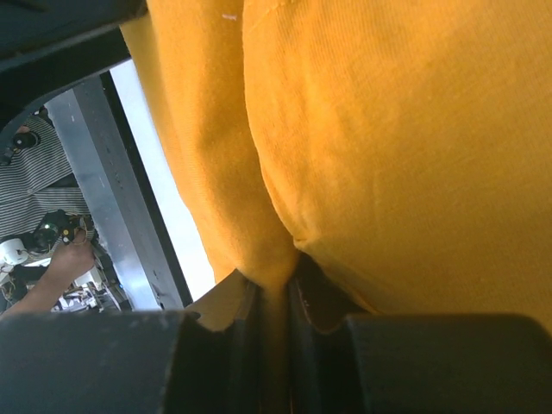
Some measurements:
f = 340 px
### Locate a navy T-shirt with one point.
The camera can't see the navy T-shirt from here.

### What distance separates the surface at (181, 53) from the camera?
10 centimeters

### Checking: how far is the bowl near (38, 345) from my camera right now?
I don't see the bowl anywhere in the frame.

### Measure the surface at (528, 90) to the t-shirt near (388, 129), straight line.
3 centimeters

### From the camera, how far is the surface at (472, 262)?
8 centimeters

